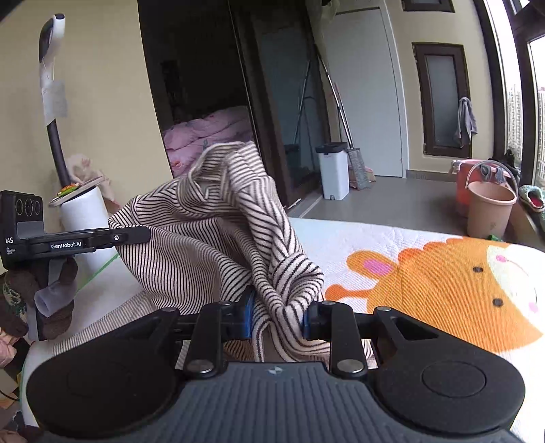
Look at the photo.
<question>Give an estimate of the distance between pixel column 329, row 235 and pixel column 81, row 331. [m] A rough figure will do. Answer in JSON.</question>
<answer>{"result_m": 0.4}</answer>
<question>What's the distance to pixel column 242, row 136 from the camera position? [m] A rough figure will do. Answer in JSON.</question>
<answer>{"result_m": 2.0}</answer>
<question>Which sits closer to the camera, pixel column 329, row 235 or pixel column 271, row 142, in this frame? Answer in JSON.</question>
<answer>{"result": "pixel column 329, row 235"}</answer>
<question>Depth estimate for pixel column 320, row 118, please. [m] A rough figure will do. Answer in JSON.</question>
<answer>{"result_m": 2.1}</answer>
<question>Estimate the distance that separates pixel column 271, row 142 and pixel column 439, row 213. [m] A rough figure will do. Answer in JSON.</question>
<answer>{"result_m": 1.2}</answer>
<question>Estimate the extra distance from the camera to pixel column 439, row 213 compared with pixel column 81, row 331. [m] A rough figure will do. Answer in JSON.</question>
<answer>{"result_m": 1.1}</answer>
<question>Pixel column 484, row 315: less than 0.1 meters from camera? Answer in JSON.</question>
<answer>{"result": false}</answer>
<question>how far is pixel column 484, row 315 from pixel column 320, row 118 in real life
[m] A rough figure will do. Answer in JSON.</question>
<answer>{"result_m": 2.2}</answer>
